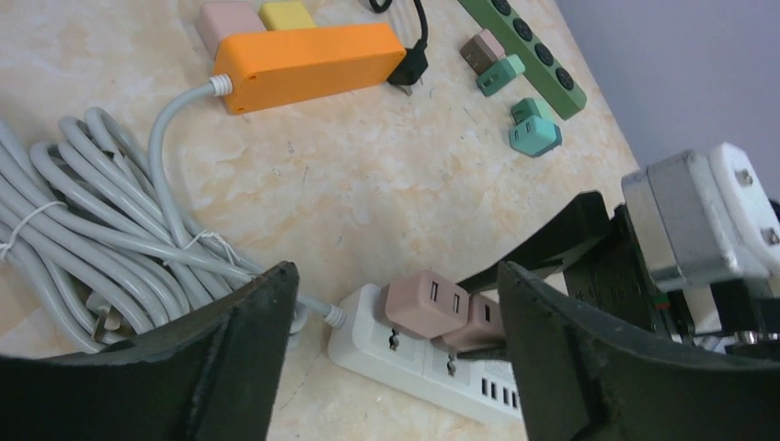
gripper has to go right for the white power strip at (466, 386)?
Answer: yes
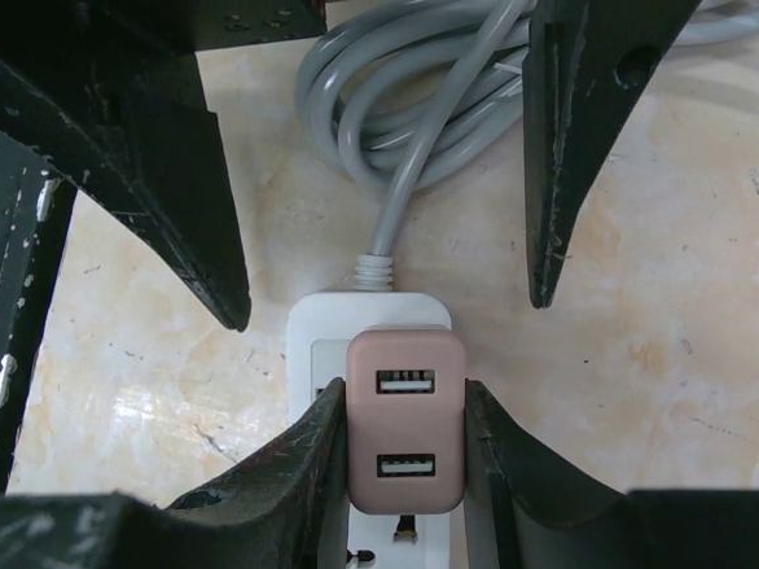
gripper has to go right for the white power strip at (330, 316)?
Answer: no
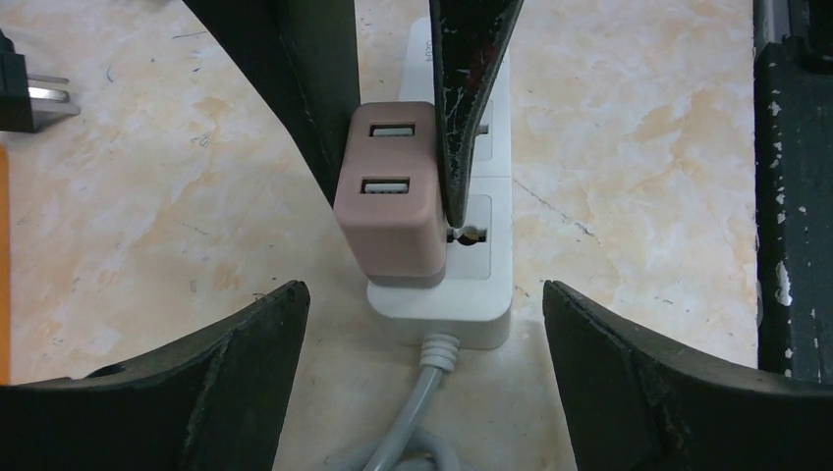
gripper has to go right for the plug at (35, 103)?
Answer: no
